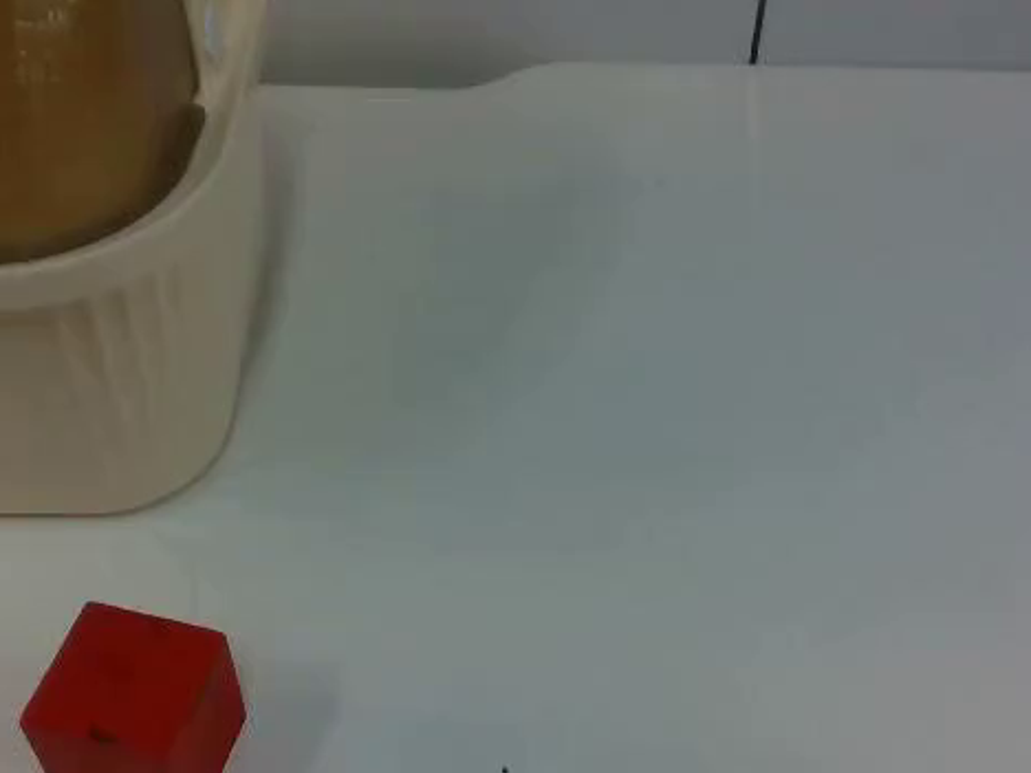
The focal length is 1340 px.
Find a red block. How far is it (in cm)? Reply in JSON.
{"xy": [135, 714], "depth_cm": 42.0}
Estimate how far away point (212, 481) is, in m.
0.553
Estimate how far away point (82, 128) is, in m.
0.423
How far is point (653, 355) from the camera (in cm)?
59.1
